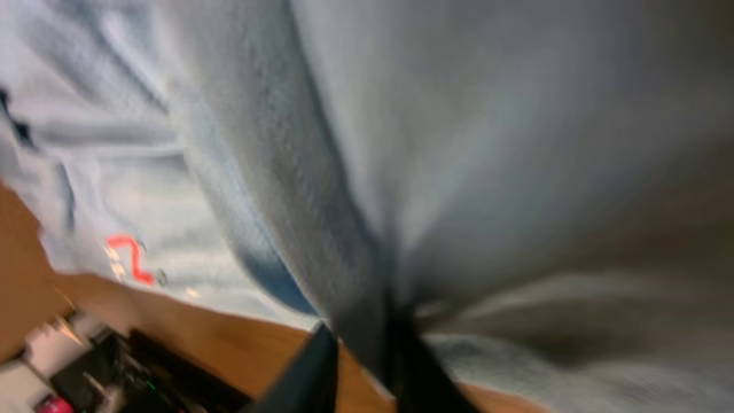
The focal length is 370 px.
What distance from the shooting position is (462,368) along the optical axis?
0.120 m

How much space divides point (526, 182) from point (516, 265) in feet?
0.076

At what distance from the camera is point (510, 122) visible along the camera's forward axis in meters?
0.075

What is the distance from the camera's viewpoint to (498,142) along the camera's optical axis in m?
0.078

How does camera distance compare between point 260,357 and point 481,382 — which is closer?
point 481,382

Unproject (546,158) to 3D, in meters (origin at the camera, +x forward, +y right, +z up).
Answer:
(0.076, 0.037, 0.009)

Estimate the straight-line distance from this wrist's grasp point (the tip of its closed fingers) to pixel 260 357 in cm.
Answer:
19.1

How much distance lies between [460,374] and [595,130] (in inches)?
3.47

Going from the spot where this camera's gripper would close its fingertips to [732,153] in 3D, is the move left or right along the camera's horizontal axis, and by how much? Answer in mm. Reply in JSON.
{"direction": "right", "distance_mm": 60}

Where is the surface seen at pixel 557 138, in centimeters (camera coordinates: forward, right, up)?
(7.2, 3.8, 1.3)

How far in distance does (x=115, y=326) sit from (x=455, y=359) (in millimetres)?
663

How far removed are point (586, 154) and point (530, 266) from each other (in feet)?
0.104

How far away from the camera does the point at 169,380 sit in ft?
1.322

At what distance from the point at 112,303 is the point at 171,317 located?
220 mm

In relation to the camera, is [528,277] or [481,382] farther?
[481,382]

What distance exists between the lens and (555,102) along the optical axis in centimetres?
6.9

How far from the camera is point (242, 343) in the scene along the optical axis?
0.869 feet

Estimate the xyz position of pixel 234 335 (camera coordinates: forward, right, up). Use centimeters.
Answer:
(26.5, -9.3, -9.3)

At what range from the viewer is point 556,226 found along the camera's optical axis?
3.23 inches

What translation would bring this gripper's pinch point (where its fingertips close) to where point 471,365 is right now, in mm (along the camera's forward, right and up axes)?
(22, 34, -16)

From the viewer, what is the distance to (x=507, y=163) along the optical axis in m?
0.080

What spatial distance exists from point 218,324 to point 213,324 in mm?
10

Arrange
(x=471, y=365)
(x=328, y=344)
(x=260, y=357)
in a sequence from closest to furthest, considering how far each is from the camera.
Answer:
(x=328, y=344), (x=471, y=365), (x=260, y=357)

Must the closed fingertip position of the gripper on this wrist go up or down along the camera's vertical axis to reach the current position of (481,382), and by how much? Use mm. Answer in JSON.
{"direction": "down", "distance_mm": 23}

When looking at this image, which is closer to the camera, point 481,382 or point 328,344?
point 328,344

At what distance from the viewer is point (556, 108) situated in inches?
2.73

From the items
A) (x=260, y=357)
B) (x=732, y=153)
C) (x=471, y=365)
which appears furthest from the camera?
(x=260, y=357)
